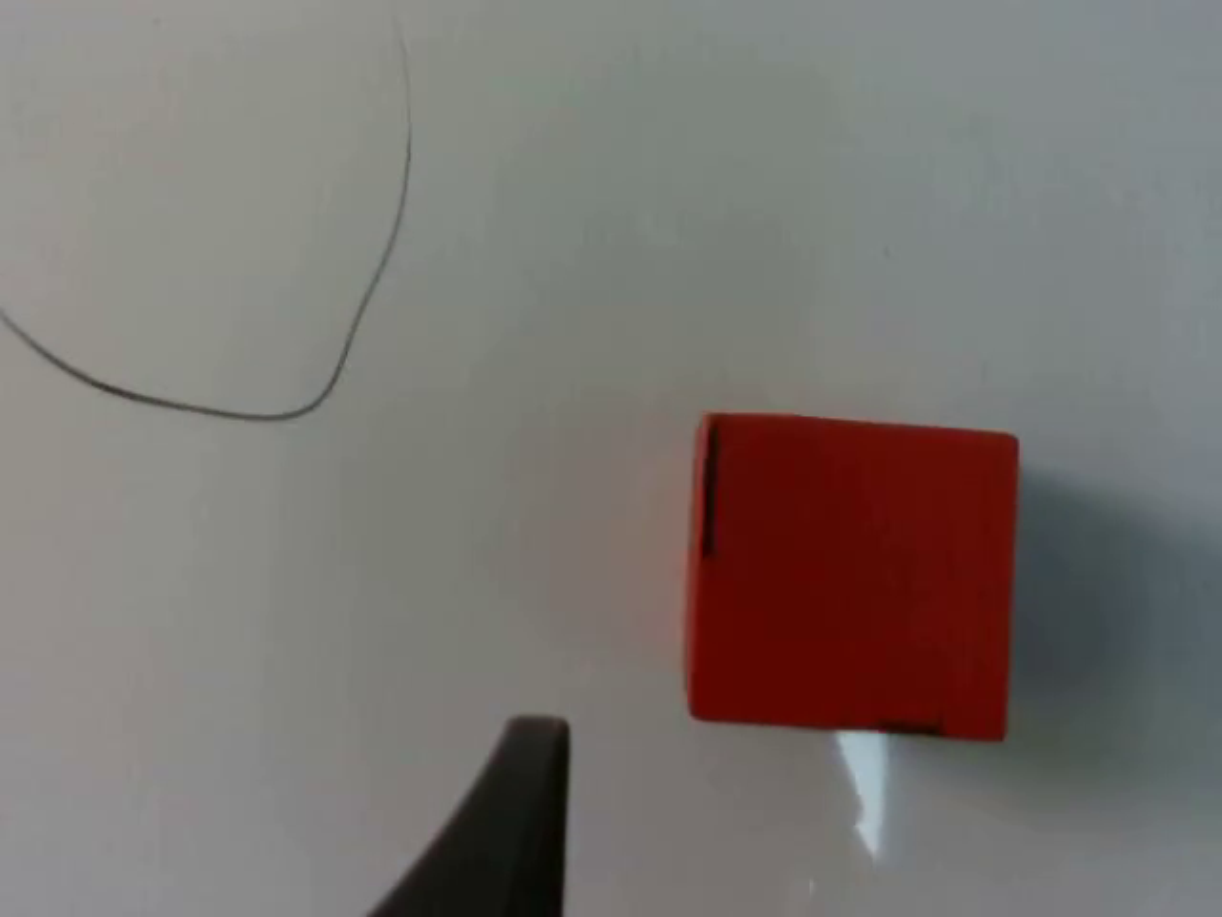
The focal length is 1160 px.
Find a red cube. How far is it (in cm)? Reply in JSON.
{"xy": [852, 575], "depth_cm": 18.7}
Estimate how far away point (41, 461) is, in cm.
25.2
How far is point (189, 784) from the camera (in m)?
0.246
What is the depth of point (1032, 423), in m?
0.239
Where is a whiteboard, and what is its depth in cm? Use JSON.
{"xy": [573, 228], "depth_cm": 24.7}
